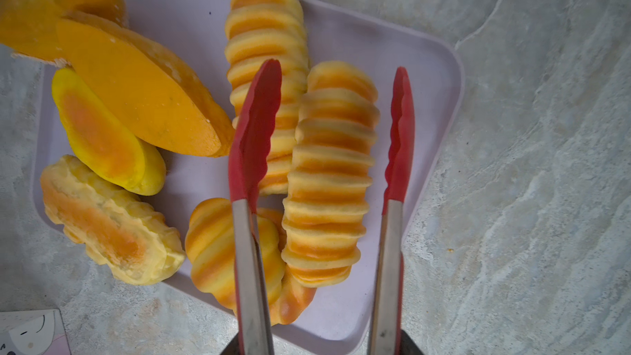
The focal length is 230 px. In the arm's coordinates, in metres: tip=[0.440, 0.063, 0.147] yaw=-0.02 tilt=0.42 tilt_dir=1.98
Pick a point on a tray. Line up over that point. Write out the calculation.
Tray: at (178, 18)
Spot straight below the gripper: (336, 274)
Gap right in the image ≈ -0.147 m
Gap up in the image ≈ 0.205 m
Image right, in the arm's axes = (cos(yaw), sin(yaw)) = (cos(-0.02), sin(-0.02)) = (1.000, -0.020)
Image up, in the arm's axes = (-sin(yaw), cos(yaw)) = (0.020, 1.000)
Move = gap right * image right + gap up * image up = -0.147 * (1.000, -0.020) + 0.205 * (0.020, 1.000) = (-0.143, 0.208) m
New position = tip + move = (0.440, 0.063) + (-0.143, 0.208) = (0.297, 0.271) m
Distance to move = sqrt((-0.143)^2 + 0.208^2) = 0.252 m
Already lined up (within 0.02 m)? 0.252 >= 0.02, so no
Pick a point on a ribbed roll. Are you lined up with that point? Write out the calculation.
Ribbed roll: at (325, 205)
Spot straight below the gripper: (336, 274)
Gap right in the image ≈ -0.006 m
Gap up in the image ≈ 0.048 m
Image right, in the arm's axes = (cos(yaw), sin(yaw)) = (cos(-0.02), sin(-0.02)) = (1.000, -0.020)
Image up, in the arm's axes = (-sin(yaw), cos(yaw)) = (0.020, 1.000)
Move = gap right * image right + gap up * image up = -0.006 * (1.000, -0.020) + 0.048 * (0.020, 1.000) = (-0.005, 0.048) m
New position = tip + move = (0.440, 0.063) + (-0.005, 0.048) = (0.435, 0.111) m
Distance to move = sqrt((-0.005)^2 + 0.048^2) = 0.048 m
Lined up (within 0.02 m)? 0.048 >= 0.02, so no
